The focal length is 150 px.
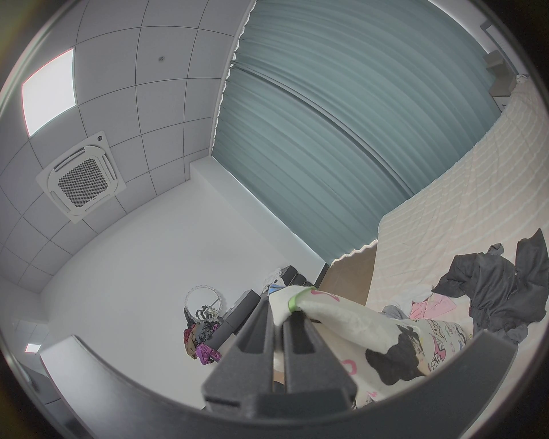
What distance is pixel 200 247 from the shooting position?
2.063 meters

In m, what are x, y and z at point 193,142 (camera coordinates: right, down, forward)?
(-1.295, -1.235, 2.026)

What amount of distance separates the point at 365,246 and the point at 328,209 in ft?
2.379

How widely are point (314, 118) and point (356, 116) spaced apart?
1.349 ft

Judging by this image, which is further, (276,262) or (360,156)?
(276,262)

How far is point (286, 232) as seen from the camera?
2351 millimetres

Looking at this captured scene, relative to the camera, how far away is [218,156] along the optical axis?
2.492 metres

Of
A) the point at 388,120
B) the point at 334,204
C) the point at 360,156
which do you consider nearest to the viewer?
the point at 388,120

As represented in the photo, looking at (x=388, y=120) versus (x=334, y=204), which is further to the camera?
(x=334, y=204)

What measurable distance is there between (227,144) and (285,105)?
4.003ft

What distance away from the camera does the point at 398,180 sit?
1.116 metres

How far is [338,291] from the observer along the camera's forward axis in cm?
158.1

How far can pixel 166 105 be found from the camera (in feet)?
4.007

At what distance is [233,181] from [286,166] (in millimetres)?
1072

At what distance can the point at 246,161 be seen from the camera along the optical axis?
2.165 m

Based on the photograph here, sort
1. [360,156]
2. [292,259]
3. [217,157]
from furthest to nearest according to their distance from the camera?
[217,157]
[292,259]
[360,156]

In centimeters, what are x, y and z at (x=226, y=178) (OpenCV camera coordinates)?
(-82.8, -71.1, 242.9)

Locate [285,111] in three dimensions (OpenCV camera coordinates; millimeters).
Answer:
(128, -1189, 1397)

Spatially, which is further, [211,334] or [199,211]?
[199,211]

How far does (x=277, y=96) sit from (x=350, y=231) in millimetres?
1857

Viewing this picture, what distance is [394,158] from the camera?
3.463 ft

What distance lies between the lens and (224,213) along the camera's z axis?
2.422 m

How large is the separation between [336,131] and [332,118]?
0.407 feet
